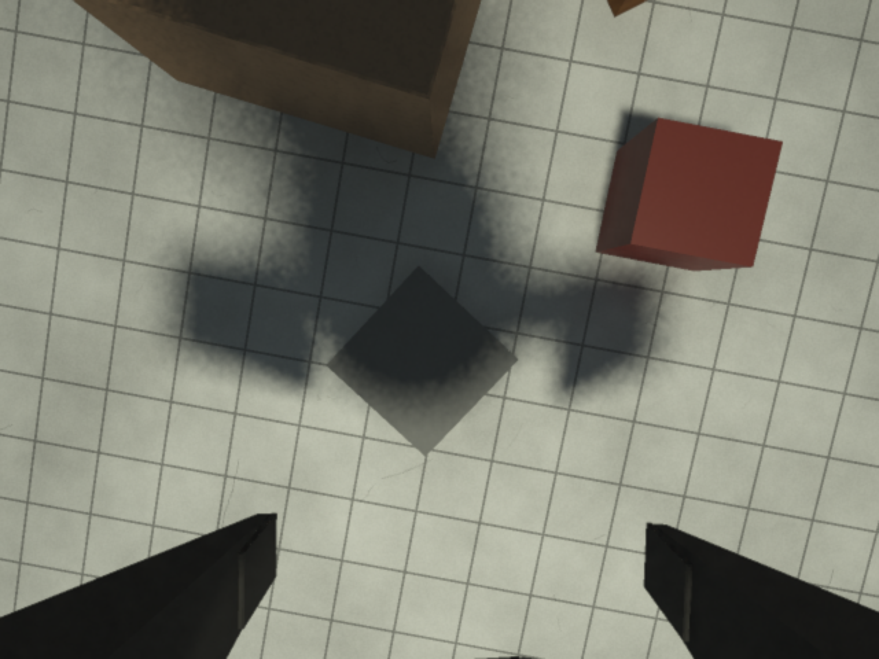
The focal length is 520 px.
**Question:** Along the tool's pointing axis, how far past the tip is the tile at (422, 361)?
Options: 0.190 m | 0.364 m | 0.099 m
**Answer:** 0.099 m

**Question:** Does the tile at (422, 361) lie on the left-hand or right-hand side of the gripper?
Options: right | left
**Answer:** left

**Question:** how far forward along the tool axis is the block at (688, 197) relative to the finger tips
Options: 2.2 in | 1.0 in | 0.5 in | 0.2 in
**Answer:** 2.2 in

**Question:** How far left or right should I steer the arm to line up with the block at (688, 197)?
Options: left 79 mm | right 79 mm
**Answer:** right 79 mm

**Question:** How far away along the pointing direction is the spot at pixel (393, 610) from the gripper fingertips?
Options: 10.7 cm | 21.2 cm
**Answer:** 10.7 cm

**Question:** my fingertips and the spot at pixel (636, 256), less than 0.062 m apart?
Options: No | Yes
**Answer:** No

